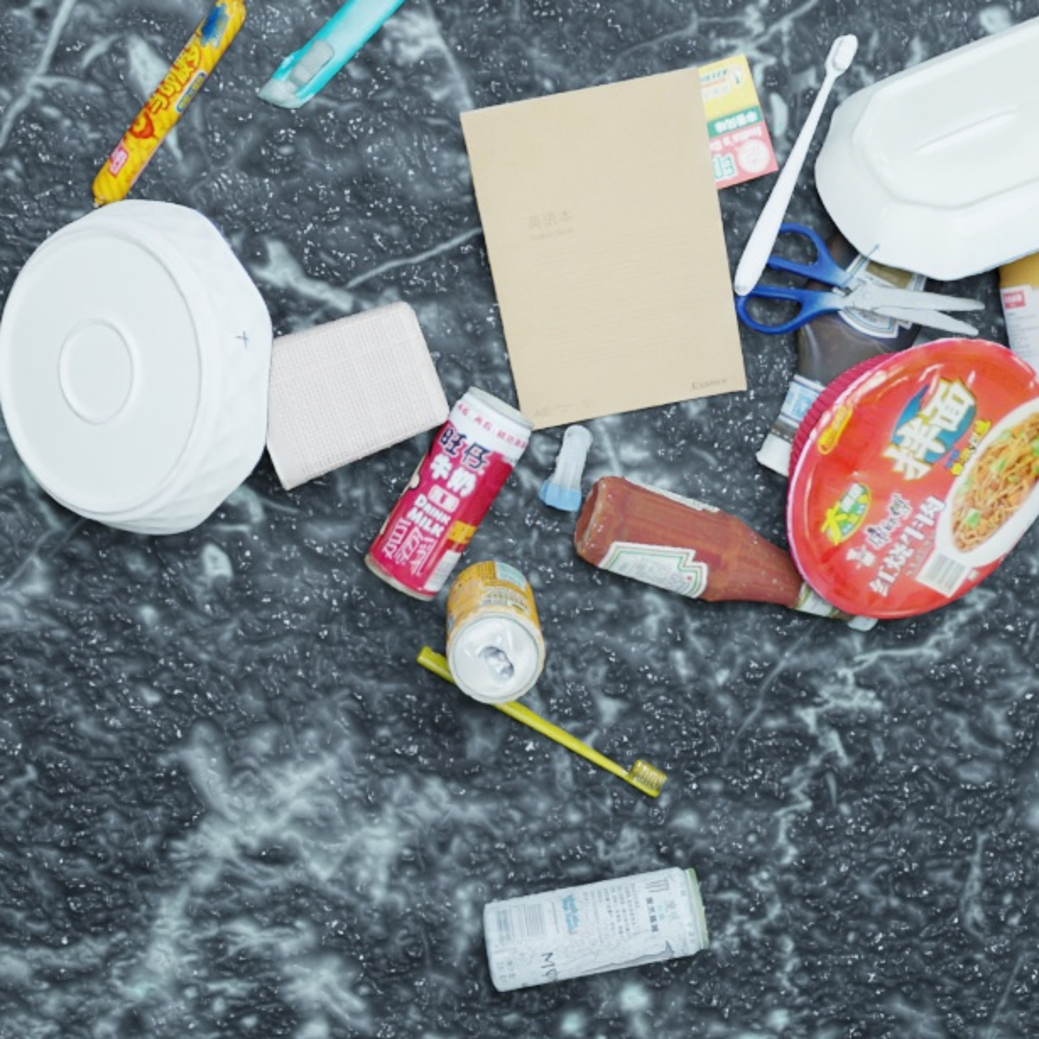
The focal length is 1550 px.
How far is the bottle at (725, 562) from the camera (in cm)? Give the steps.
Edge pixels: (576, 524), (874, 620)
Actual size across the view ≈ 20.5 cm
Apparent size = √((874 − 576)² + (620 − 524)²) = 313 px
Depth = focal length × actual size / apparent size = 1550 × 20.5 / 313 = 101.5 cm
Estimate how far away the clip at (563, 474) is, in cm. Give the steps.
Edge pixels: (577, 424), (560, 510)
Actual size across the view ≈ 5.8 cm
Apparent size = √((577 − 560)² + (510 − 424)²) = 88 px
Depth = focal length × actual size / apparent size = 1550 × 5.8 / 88 = 102.2 cm
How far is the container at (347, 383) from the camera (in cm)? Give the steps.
Edge pixels: (266, 446), (441, 382)
Actual size across the view ≈ 11.7 cm
Apparent size = √((441 − 266)² + (446 − 382)²) = 186 px
Depth = focal length × actual size / apparent size = 1550 × 11.7 / 186 = 97.5 cm
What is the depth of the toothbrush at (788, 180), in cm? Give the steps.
Edge pixels: (849, 35), (738, 296)
Actual size across the view ≈ 18.2 cm
Apparent size = √((849 − 738)² + (296 − 35)²) = 284 px
Depth = focal length × actual size / apparent size = 1550 × 18.2 / 284 = 99.3 cm
